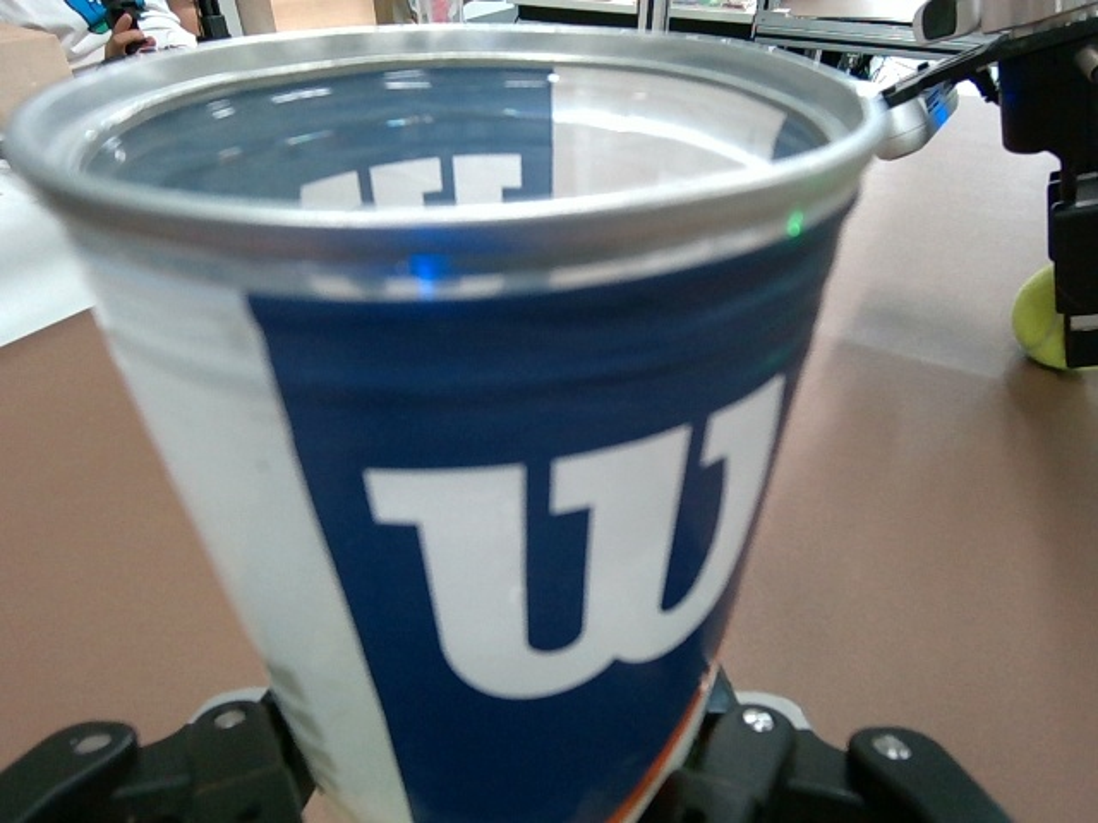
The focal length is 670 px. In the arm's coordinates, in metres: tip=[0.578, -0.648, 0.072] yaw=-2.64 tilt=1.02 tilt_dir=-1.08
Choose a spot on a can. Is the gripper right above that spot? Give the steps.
Can: pixel (458, 295)
Going straight down, the gripper lands at: (521, 798)
Error right in the picture ≈ 0.002 m
Error up in the picture ≈ -0.044 m (measured parallel to the ground, though from here the point appears above the landing spot)
Picture right, in the arm's axes = (cos(yaw), sin(yaw)) = (cos(-2.64), sin(-2.64)) = (-0.877, -0.481)
Picture up, in the arm's axes = (-sin(yaw), cos(yaw)) = (0.481, -0.877)
Move = error right × picture right + error up × picture up = 0.002 × (-0.877, -0.481) + (-0.044) × (0.481, -0.877) = (-0.023, 0.038) m
New position = tip + move = (0.578, -0.648) + (-0.023, 0.038) = (0.555, -0.610) m
Length of the move = √((-0.023)² + 0.038²) = 0.044 m
Lined up (within 0.02 m)? 0.044 ≥ 0.02, so no
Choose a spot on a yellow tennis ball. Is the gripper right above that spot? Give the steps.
Yellow tennis ball: pixel (1038, 326)
Going straight down, the gripper lands at: (521, 798)
Error right in the picture ≈ 0.290 m
Error up in the picture ≈ 0.235 m
Picture right, in the arm's axes = (cos(yaw), sin(yaw)) = (cos(-2.64), sin(-2.64)) = (-0.877, -0.481)
Picture up, in the arm's axes = (-sin(yaw), cos(yaw)) = (0.481, -0.877)
Move = error right × picture right + error up × picture up = 0.290 × (-0.877, -0.481) + 0.235 × (0.481, -0.877) = (-0.141, -0.346) m
New position = tip + move = (0.578, -0.648) + (-0.141, -0.346) = (0.437, -0.994) m
Length of the move = √((-0.141)² + (-0.346)²) = 0.374 m
Lined up (within 0.02 m)? 0.374 ≥ 0.02, so no
